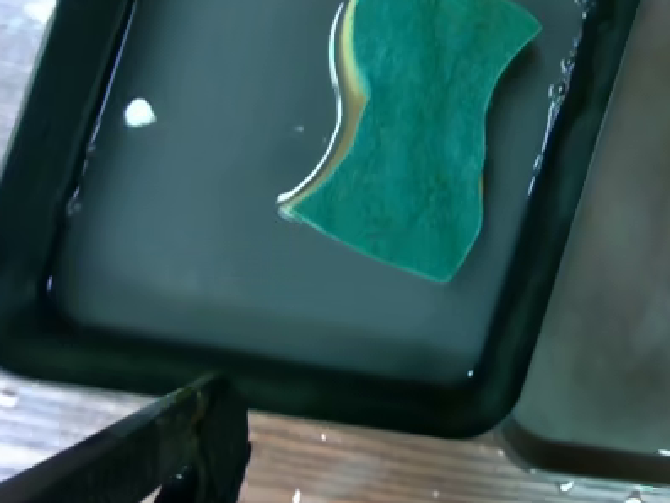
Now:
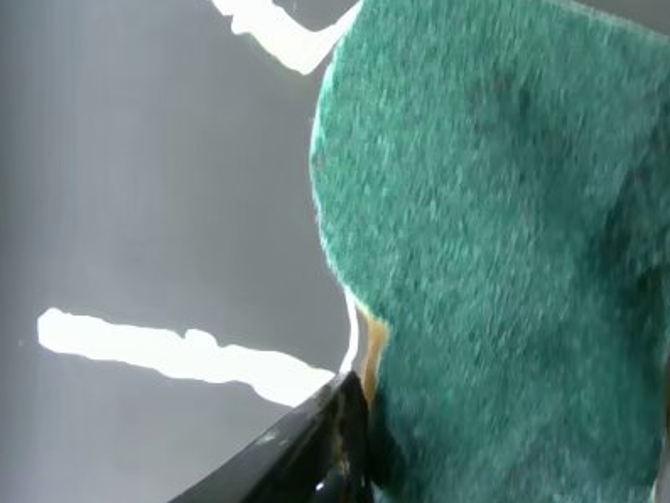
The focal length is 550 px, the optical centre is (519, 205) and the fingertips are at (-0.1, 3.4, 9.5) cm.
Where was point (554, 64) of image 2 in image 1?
out of view
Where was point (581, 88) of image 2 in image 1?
[461, 2]
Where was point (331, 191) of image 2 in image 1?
[361, 20]
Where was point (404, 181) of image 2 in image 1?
[390, 20]
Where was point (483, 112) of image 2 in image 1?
[422, 1]
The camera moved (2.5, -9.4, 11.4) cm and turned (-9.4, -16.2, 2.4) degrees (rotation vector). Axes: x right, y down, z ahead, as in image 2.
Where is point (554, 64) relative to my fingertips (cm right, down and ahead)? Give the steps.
In image 1: out of view, so can't triangulate
Depth by eye ≈ 7.9 cm
Right of the camera = (x − centre x) × depth / focal length = (554 − 519) × 7.9 / 550 = 0.5 cm
Down from the camera = (y − centre y) × depth / focal length = (64 − 205) × 7.9 / 550 = -2.0 cm
Offset = (right, down, depth) − fingertips = (0.5, -2.0, 7.9) − (-0.1, 3.4, 9.5) = (0.6, -5.4, -1.6) cm
Would closing now pinch that exact spot? no
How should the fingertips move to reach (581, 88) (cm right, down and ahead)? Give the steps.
In image 1: (461, 2)
Lens distortion: small
Corrected for the turn = (461, 2) rotated by (9.4, 16.2, -2.4) degrees = (608, -111)
Parallax in y = -111 − 88 = -199 px
Pixels from centre = -111 − 205 = -316 px
Depth = (focal length × move down − pixels from centre × move ahead) / parallax = (550 × (-9.4) − (-316) × 11.4) / (-199) = (-5170 − (-3602.4)) / (-199) = -1567.6 / (-199) = 7.9 cm
Right of the camera = (x − centre x) × depth / focal length = (581 − 519) × 7.9 / 550 = 0.9 cm
Down from the camera = (y − centre y) × depth / focal length = (88 − 205) × 7.9 / 550 = -1.7 cm
Offset = (right, down, depth) − fingertips = (0.9, -1.7, 7.9) − (-0.1, 3.4, 9.5) = (1.0, -5.1, -1.6) cm
Would closing now pinch that exact spot? no
